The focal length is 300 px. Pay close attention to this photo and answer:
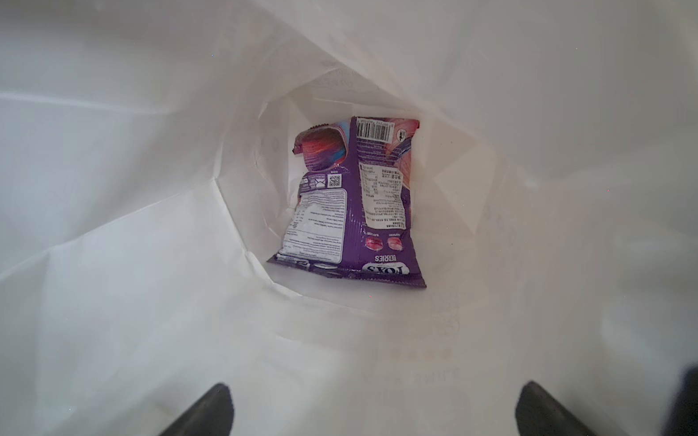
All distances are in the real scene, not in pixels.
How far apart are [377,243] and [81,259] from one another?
0.664 ft

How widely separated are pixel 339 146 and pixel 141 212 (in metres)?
0.18

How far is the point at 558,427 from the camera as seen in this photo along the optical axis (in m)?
0.07

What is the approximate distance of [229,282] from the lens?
25.8cm

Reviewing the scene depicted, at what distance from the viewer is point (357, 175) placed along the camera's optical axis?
1.001ft

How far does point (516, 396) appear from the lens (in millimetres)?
180

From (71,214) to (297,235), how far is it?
16.9 cm

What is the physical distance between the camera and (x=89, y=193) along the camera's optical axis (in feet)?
0.50

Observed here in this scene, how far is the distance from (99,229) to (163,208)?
0.158 feet

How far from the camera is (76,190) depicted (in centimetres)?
14.3

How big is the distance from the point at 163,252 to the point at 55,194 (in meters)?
0.09

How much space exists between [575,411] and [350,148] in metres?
0.26

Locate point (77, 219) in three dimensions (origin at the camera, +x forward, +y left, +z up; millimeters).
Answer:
(154, 128, -1)

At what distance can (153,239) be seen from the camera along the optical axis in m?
0.21

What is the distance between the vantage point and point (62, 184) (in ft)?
0.44

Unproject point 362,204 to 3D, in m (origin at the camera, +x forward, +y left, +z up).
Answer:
(0.298, -0.015, 0.012)

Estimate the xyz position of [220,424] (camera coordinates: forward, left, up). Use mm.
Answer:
(91, 38, -57)

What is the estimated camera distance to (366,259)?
0.28 m
